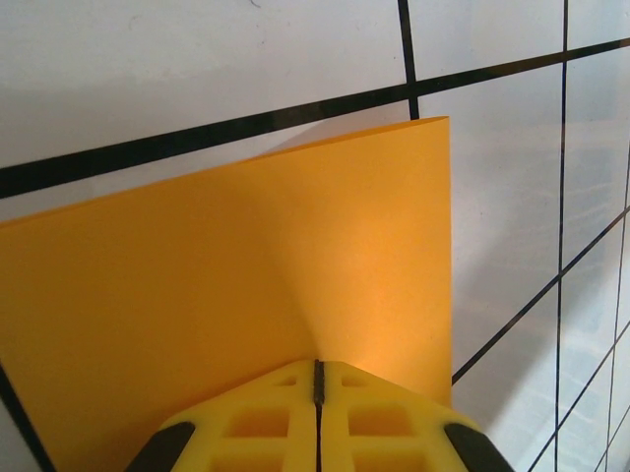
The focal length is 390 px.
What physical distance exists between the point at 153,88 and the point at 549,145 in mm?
159

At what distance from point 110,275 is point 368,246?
0.057m

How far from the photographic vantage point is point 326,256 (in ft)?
0.289

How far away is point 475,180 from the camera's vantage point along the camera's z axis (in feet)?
0.422

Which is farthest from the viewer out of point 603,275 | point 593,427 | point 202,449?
point 593,427

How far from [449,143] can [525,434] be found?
165mm

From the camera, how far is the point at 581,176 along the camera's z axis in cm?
18.8

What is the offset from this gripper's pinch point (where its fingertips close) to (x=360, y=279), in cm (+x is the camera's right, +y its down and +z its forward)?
(1.0, -2.4, 0.2)

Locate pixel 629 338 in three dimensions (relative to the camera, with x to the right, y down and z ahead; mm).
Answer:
(248, 79, 302)

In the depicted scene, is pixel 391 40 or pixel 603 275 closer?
pixel 391 40

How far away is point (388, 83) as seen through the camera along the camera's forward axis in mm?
97

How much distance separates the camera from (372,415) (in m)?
0.072

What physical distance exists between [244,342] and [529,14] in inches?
5.69

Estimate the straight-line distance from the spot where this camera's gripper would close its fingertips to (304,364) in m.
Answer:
0.010

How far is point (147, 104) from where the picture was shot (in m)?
0.063

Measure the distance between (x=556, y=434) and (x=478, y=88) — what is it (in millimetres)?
211

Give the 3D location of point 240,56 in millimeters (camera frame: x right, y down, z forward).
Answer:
(-13, -34, 72)

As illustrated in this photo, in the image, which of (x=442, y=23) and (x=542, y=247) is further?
(x=542, y=247)

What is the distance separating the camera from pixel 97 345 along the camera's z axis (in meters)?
0.063

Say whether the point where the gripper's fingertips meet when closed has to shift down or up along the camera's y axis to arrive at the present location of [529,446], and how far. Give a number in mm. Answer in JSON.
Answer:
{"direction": "down", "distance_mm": 74}

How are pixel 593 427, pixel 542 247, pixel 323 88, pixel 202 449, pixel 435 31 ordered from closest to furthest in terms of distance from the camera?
1. pixel 202 449
2. pixel 323 88
3. pixel 435 31
4. pixel 542 247
5. pixel 593 427

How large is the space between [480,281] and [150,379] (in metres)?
0.115

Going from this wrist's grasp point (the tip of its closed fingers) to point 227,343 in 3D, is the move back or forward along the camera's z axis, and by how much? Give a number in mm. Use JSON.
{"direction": "back", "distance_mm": 17}

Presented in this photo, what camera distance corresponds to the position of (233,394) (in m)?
0.074

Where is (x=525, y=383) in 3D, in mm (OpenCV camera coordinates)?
(100, 69, 183)

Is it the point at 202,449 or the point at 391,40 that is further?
the point at 391,40

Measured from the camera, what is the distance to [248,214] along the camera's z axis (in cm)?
7.5
